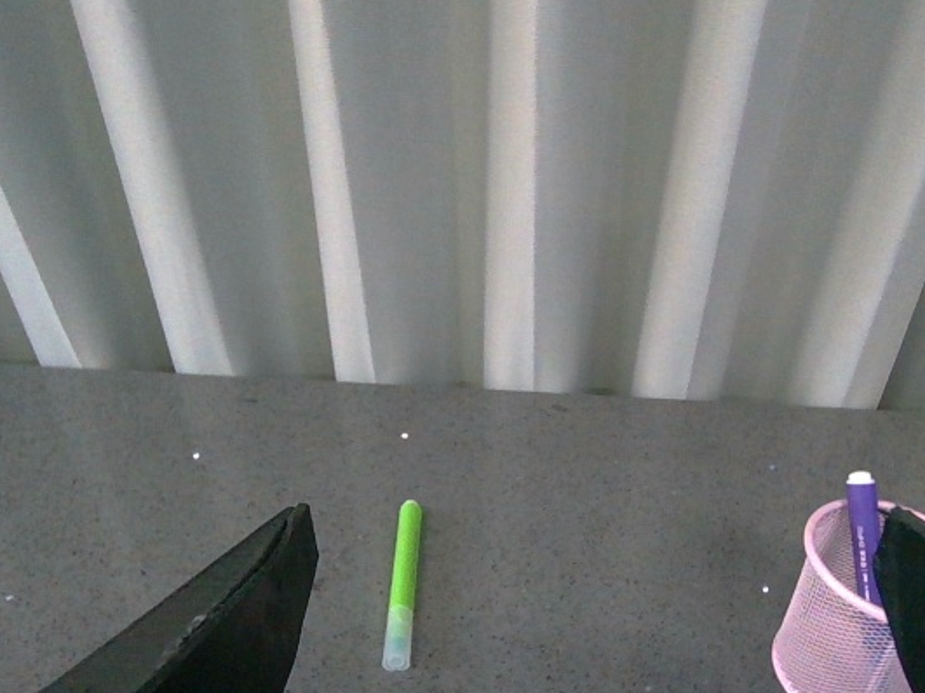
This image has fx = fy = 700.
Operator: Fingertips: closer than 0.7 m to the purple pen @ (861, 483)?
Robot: Yes
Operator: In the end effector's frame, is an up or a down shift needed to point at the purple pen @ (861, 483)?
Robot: Down
